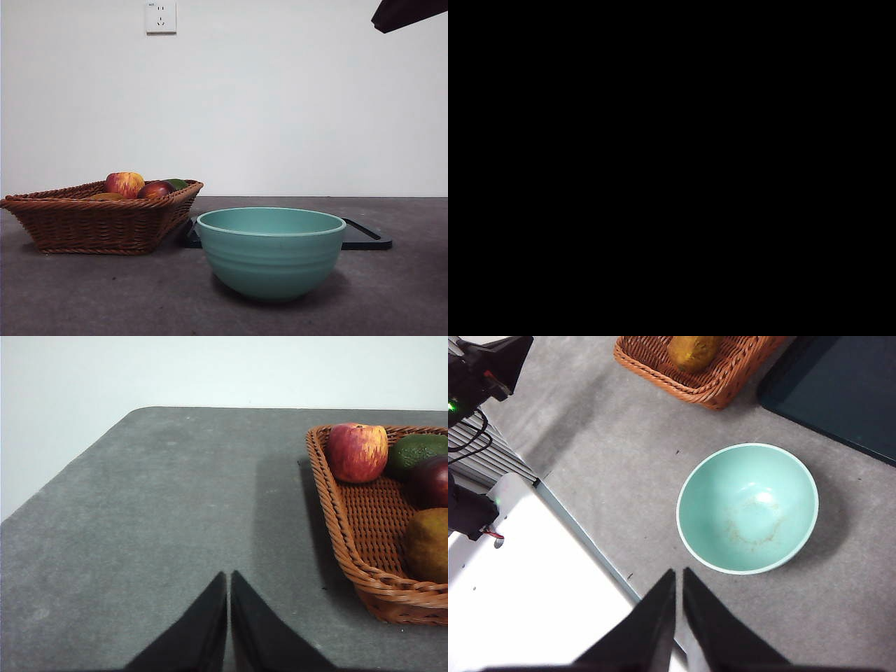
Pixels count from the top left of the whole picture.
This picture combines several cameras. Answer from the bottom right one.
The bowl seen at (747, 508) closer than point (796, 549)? No.
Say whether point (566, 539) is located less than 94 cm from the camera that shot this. Yes.
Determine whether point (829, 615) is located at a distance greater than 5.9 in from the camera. Yes.
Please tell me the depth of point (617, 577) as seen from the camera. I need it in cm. 35.6 cm.
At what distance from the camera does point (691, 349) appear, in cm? 37.9 cm.
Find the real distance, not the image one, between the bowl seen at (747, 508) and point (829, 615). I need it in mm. 119 mm.
